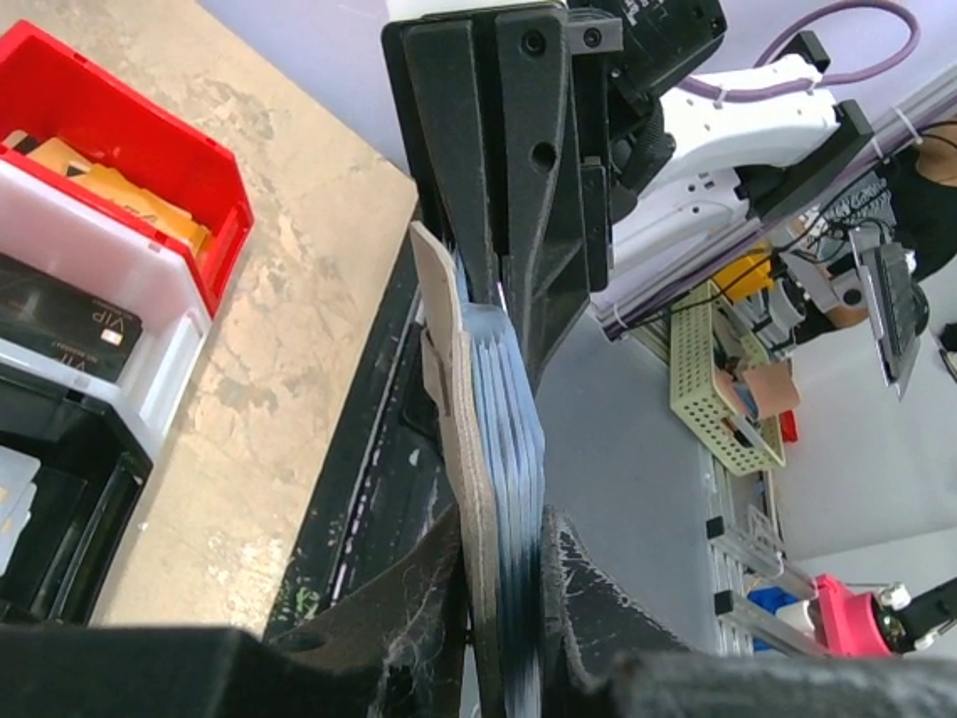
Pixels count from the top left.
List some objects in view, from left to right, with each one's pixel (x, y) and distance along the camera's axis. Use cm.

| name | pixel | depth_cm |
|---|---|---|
| white plastic bin | [42, 227] | 39.3 |
| black box | [42, 313] | 40.4 |
| red plastic bin | [47, 89] | 44.3 |
| black plastic bin | [89, 481] | 38.4 |
| light green plastic basket | [697, 401] | 96.6 |

